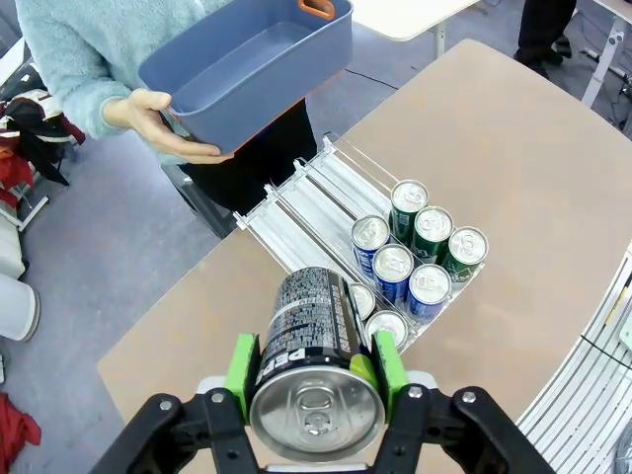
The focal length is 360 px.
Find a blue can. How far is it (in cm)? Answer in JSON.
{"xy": [393, 264], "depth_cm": 43.9}
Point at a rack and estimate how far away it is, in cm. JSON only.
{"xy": [303, 221], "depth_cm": 64.4}
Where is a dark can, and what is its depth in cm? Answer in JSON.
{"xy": [433, 221], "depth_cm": 45.1}
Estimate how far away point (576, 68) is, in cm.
175.2
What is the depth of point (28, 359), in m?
1.63
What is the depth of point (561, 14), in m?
1.31
